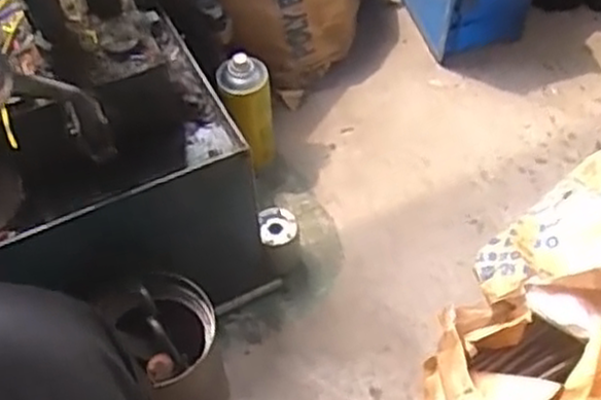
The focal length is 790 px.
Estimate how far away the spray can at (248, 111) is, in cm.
102.5
